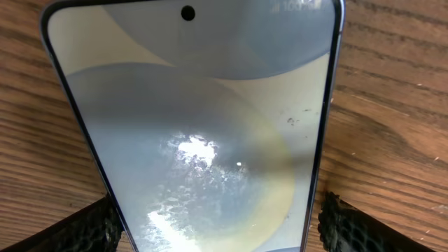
### my fingertips and the phone at [197, 77], less than 32 mm apart?
A: Yes
B: No
B: No

